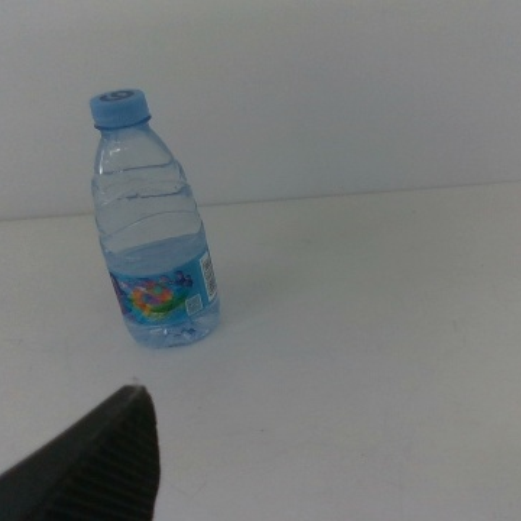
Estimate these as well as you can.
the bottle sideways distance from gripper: 11.5 centimeters left
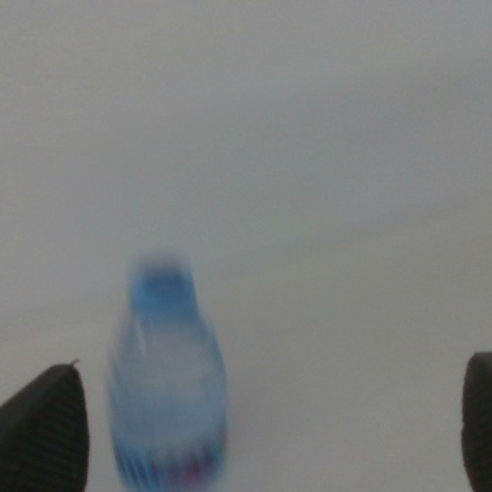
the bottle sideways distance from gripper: 4.3 centimeters left
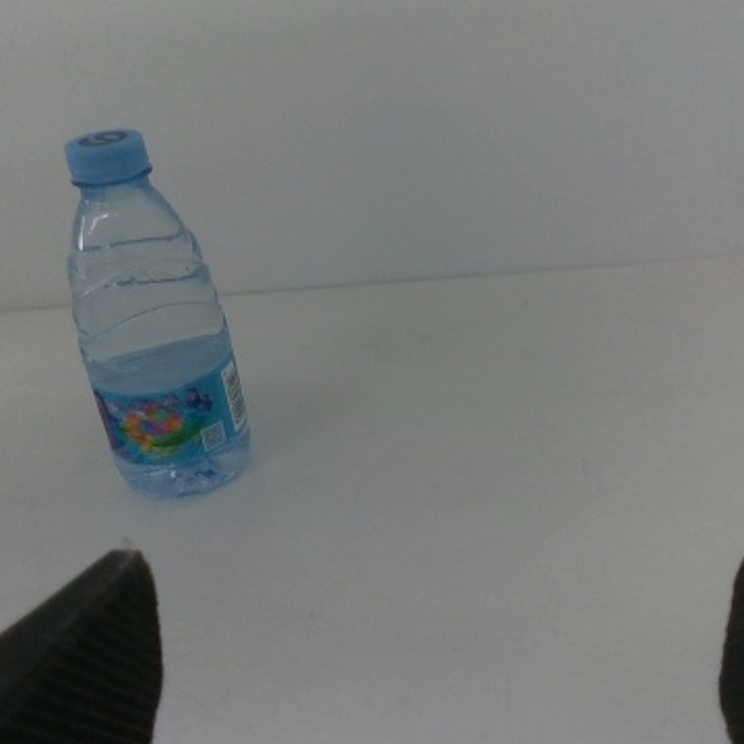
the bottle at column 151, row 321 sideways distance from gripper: 11.3 centimeters left
